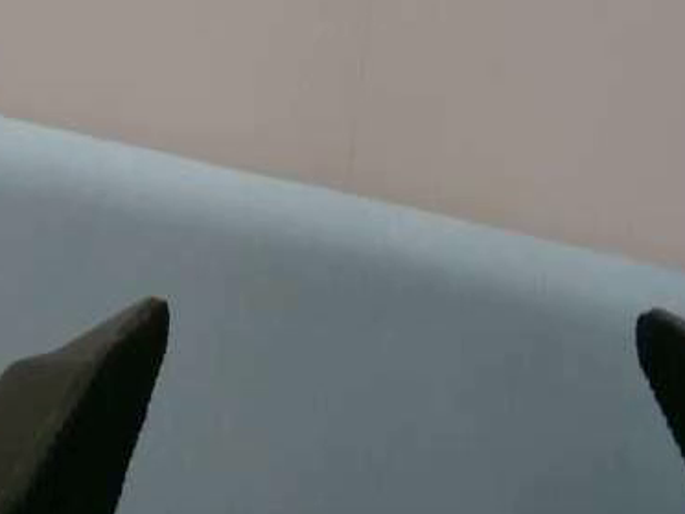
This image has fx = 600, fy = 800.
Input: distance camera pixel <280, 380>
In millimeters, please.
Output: 303
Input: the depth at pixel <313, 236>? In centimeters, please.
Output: 29.9
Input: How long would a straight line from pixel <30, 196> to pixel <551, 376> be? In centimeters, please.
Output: 26.8
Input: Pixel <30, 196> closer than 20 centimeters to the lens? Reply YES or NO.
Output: NO
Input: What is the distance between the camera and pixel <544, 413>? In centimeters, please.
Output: 31.1
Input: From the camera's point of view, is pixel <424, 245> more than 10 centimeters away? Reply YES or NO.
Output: YES
